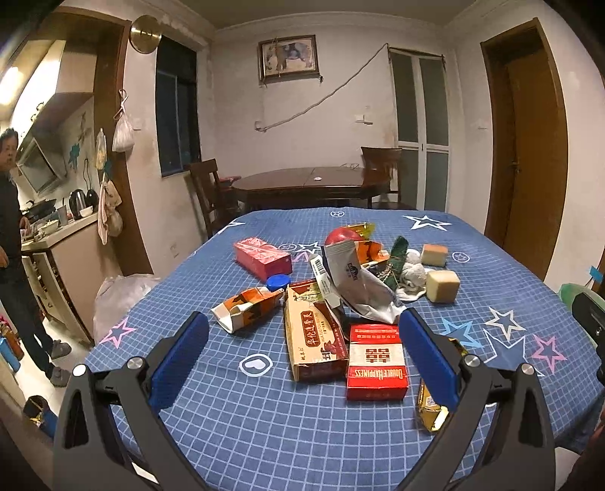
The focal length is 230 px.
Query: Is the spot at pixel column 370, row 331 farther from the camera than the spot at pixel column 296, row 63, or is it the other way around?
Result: The spot at pixel column 296, row 63
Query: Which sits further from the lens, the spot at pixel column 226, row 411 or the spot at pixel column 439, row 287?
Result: The spot at pixel column 439, row 287
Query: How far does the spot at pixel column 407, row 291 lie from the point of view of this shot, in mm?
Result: 321 mm
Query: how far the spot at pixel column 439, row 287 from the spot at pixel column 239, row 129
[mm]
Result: 2471 mm
